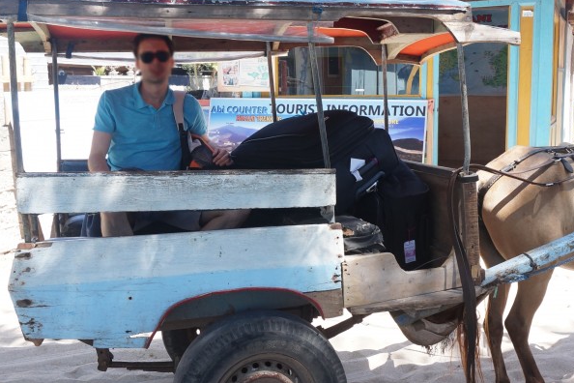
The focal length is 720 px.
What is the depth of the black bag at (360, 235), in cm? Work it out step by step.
Endpoints: (336, 217), (384, 250)
Physical size ≈ 27.8 cm
Apparent size = √((384 - 336)² + (250 - 217)²) = 58 px
Depth = focal length · physical size / apparent size = 720 · 27.8 / 58 = 345.1 cm
